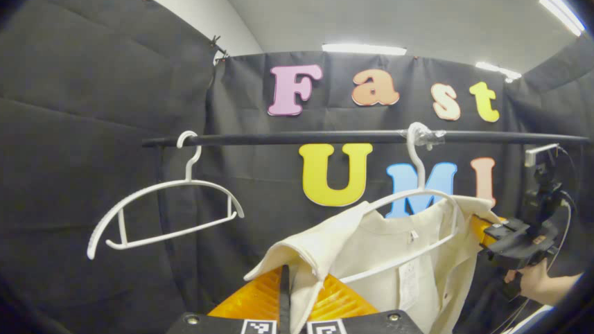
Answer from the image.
Q1. Report the point-to-point distance between the spot at pixel (325, 43) and the black rail at (361, 138). Report lengths in inches. Just the number.
A1. 112.5

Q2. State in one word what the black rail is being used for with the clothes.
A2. Hanging

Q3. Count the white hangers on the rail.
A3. There are two white hangers.

Q4. What's the distance between the cream shirt at (375, 241) and the spot at pixel (387, 37)? Report lengths in inches. Just the number.
A4. 114.7

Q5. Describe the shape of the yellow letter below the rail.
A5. It is shaped like a capital U.

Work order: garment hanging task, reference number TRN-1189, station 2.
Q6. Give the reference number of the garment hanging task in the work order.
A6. TRN-1189

Q7. Can you tell if the cream shirt at (375, 241) is closer to the camera than the black rail at (361, 138)?
A7. yes

